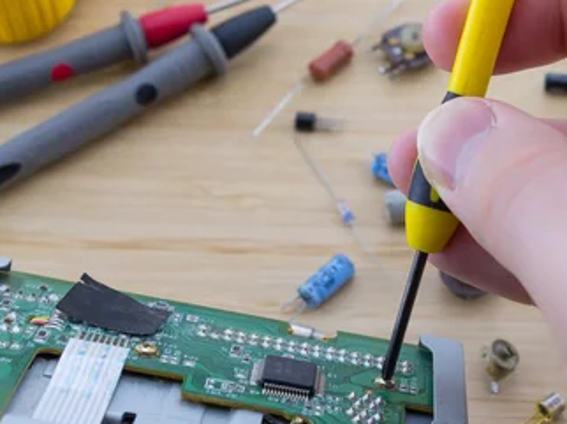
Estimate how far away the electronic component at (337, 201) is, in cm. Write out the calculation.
Opposite edges: (296, 132), (379, 270)
Physical span ≈ 4.3 cm
Span in pixels = sqrt((379 - 296)^2 + (270 - 132)^2) = 161 px
Focal length ≈ 1370 px
Distance = focal length * physical span / span in pixels = 1370 * 4.3 / 161 = 36.6 cm
